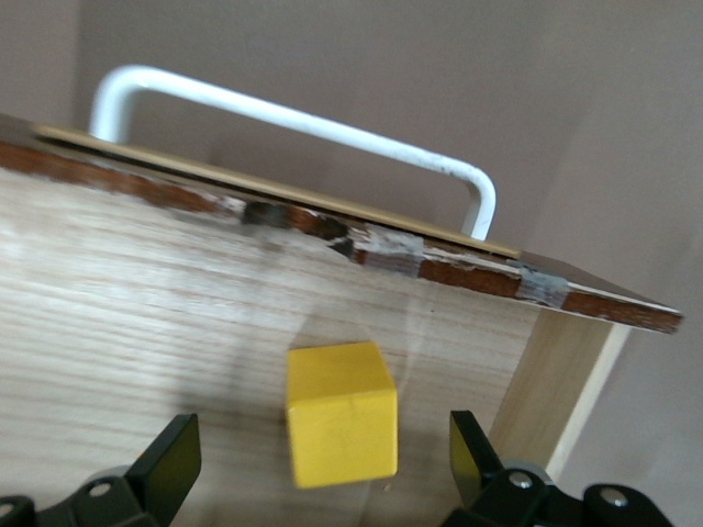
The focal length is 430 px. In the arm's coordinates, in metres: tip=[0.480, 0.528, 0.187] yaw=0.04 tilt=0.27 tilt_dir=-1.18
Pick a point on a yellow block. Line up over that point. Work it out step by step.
Yellow block: at (343, 397)
Spot straight below the gripper: (320, 330)
Gap right in the image ≈ 0.008 m
Gap up in the image ≈ -0.006 m
Image right, in the arm's axes = (cos(yaw), sin(yaw)) = (cos(0.04), sin(0.04)) = (0.999, 0.040)
Image up, in the arm's axes = (-sin(yaw), cos(yaw)) = (-0.040, 0.999)
Move = gap right × image right + gap up × image up = 0.008 × (0.999, 0.040) + (-0.006) × (-0.040, 0.999) = (0.008, -0.006) m
Goal = tip + move = (0.480, 0.528) + (0.008, -0.006) = (0.488, 0.522) m
Length of the move = √(0.008² + (-0.006)²) = 0.010 m
Lined up already (within 0.02 m)? 0.010 < 0.02, so yes
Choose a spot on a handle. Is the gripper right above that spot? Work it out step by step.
Handle: at (113, 103)
Spot straight below the gripper: (320, 330)
Gap right in the image ≈ -0.073 m
Gap up in the image ≈ 0.115 m
Image right, in the arm's axes = (cos(yaw), sin(yaw)) = (cos(0.04), sin(0.04)) = (0.999, 0.040)
Image up, in the arm's axes = (-sin(yaw), cos(yaw)) = (-0.040, 0.999)
Move = gap right × image right + gap up × image up = -0.073 × (0.999, 0.040) + 0.115 × (-0.040, 0.999) = (-0.078, 0.112) m
Goal = tip + move = (0.480, 0.528) + (-0.078, 0.112) = (0.402, 0.640) m
Length of the move = √((-0.078)² + 0.112²) = 0.136 m
Lined up (within 0.02 m)? 0.136 ≥ 0.02, so no
